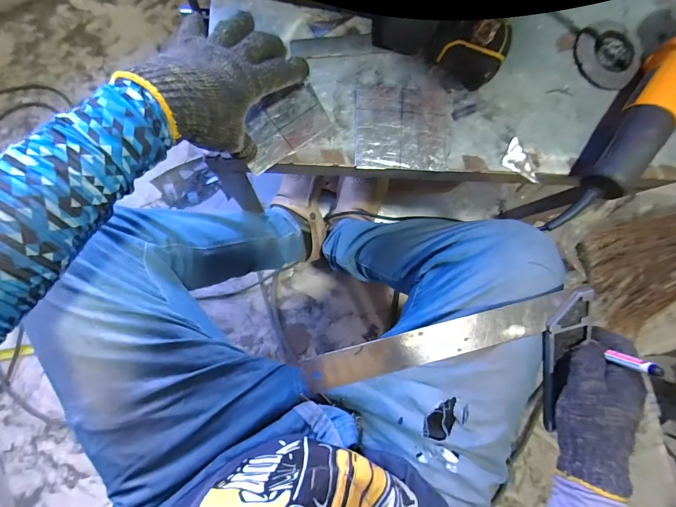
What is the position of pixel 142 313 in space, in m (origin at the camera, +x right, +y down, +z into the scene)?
(-0.203, 0.062, 0.370)

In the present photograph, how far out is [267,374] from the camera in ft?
1.31

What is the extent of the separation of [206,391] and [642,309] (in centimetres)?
115.5

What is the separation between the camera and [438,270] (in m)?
0.44

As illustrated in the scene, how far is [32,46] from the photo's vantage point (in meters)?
0.89

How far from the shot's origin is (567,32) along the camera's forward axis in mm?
464

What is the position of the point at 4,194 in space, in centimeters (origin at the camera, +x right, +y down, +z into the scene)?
(-20.5, -3.7, 21.9)

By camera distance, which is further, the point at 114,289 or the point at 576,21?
the point at 576,21

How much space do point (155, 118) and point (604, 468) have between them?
1.600 feet

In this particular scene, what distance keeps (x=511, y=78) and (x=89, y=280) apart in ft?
1.77

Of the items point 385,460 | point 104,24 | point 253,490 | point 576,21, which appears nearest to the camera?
point 253,490

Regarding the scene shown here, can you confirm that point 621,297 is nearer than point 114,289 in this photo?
No

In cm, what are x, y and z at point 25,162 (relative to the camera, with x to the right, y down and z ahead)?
(-20.3, -5.9, 23.1)

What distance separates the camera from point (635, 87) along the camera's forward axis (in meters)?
0.45

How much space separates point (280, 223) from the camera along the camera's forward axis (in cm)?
67.3

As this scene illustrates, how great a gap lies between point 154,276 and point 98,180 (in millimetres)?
183

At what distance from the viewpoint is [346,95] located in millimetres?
429

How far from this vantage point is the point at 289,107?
1.374 ft

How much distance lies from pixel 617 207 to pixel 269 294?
1.01 meters

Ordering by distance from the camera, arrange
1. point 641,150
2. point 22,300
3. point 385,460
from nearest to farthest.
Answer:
point 22,300 < point 385,460 < point 641,150

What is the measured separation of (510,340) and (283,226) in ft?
1.44

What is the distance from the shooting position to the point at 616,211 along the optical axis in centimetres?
101.4

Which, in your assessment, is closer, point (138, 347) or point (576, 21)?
point (138, 347)
